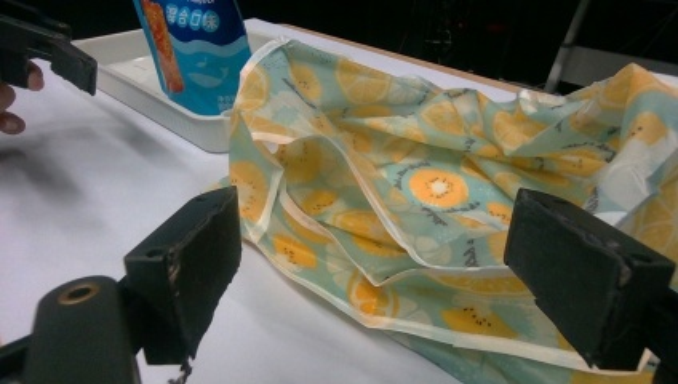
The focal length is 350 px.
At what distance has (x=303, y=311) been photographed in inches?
7.36

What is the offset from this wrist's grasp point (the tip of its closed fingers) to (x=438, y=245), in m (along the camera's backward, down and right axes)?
(-0.042, 0.017, 0.036)

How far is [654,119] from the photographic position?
11.9 cm

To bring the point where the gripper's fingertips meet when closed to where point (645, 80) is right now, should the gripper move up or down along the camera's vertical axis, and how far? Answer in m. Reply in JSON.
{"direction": "up", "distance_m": 0.050}

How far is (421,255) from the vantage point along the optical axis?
0.150 m

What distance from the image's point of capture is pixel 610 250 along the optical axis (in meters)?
0.065

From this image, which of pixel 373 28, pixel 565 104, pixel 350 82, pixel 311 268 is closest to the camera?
pixel 311 268

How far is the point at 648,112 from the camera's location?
12.1 cm

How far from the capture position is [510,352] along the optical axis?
0.142 metres

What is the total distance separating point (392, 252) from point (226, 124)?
17.8cm

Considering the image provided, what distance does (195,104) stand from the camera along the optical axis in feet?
1.072

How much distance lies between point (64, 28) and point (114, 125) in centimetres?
10.2

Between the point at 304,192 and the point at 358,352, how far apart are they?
94mm

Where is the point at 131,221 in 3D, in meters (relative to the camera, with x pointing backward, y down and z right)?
(-0.240, 0.021, -0.144)

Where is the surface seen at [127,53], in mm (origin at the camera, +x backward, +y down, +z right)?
(-480, -192, -294)

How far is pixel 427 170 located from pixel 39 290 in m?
0.269

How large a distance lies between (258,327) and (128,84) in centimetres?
31.1

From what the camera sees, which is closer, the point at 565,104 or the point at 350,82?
the point at 565,104

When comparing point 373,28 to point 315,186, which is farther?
point 373,28

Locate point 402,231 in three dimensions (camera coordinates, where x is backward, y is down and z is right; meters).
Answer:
(-0.165, 0.019, 0.030)

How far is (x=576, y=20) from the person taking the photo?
1.403 m

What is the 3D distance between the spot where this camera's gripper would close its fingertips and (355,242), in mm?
93

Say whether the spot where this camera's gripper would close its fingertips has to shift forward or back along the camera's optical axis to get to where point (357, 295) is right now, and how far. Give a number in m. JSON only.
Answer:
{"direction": "forward", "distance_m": 0.062}

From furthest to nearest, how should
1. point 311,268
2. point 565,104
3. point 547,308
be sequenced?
point 565,104
point 311,268
point 547,308

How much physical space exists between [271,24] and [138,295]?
711mm

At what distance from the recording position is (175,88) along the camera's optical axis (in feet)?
1.090

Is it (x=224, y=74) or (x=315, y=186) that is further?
(x=224, y=74)
